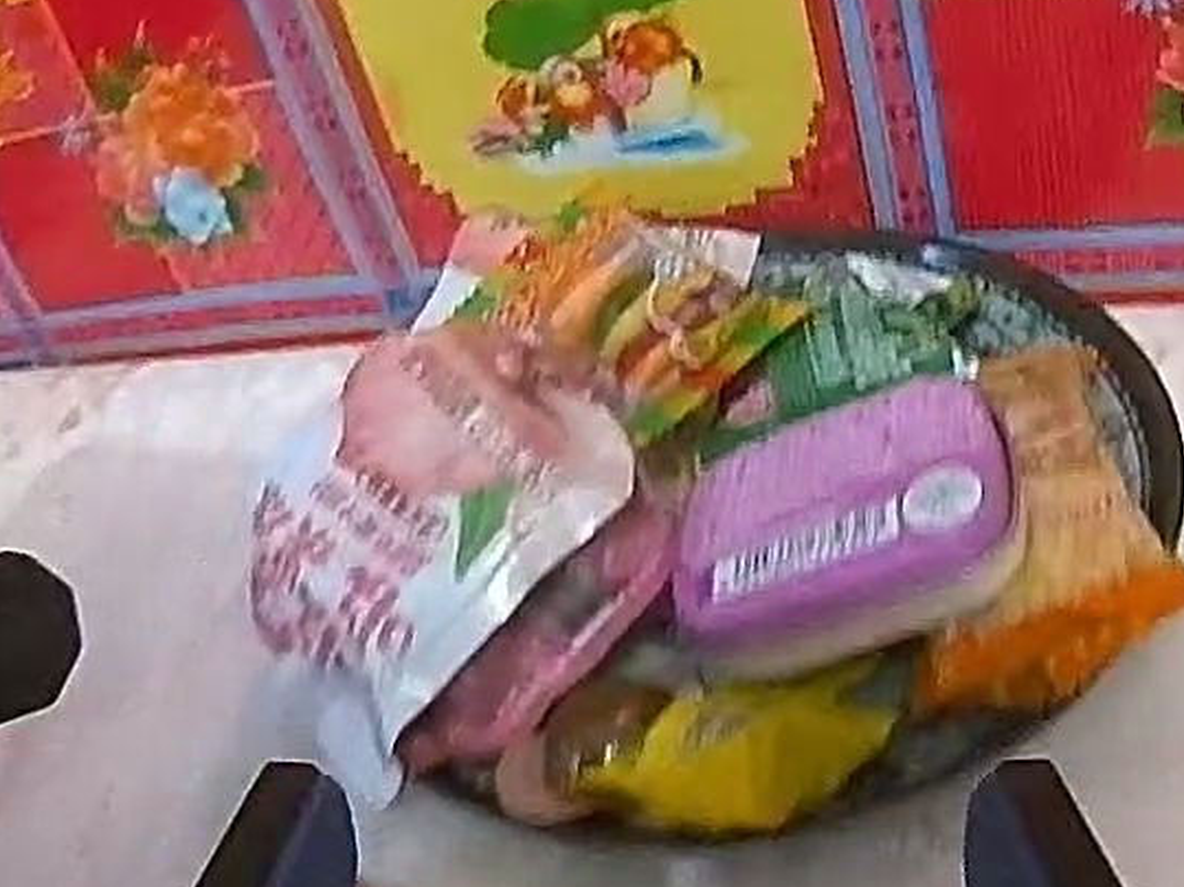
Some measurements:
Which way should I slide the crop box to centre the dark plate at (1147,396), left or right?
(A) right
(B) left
A
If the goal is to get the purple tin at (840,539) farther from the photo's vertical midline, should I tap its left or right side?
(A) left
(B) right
A
